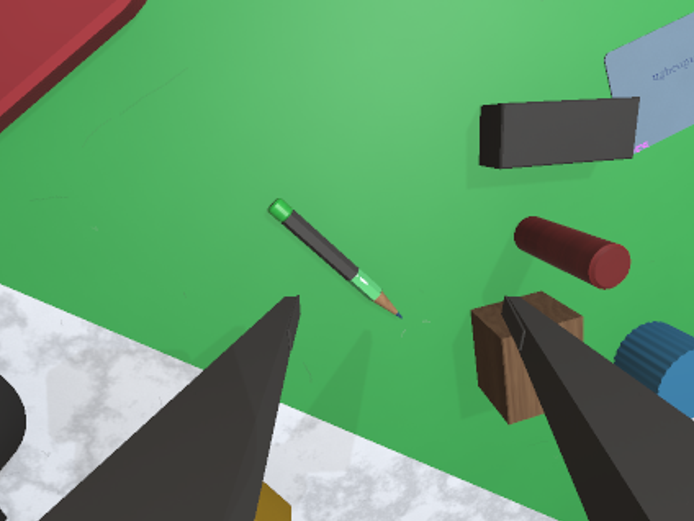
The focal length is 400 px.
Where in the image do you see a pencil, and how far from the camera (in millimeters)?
[329,254], 183 millimeters

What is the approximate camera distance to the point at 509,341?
0.602 feet

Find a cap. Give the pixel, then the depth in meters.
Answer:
(673, 366), 0.210 meters

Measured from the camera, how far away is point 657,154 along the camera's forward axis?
203 millimetres

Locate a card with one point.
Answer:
(688, 67)

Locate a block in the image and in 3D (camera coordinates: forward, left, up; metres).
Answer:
(504, 359), at (0.186, -0.073, -0.045)

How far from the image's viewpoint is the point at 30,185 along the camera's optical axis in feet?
0.53

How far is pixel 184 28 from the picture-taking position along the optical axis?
15.2 cm

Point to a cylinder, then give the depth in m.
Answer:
[573,251], 0.161 m

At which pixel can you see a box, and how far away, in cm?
[557,131], 16.8 cm

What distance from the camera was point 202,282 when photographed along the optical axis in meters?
0.18

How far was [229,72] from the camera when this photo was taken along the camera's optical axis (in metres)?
0.16

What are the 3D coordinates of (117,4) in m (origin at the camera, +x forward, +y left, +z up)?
(0.138, 0.080, 0.090)

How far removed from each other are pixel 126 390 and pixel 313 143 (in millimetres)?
143

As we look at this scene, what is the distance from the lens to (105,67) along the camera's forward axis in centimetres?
15.3

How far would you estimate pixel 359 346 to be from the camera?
209 mm

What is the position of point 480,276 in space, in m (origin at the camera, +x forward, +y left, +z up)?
(0.208, -0.070, -0.007)
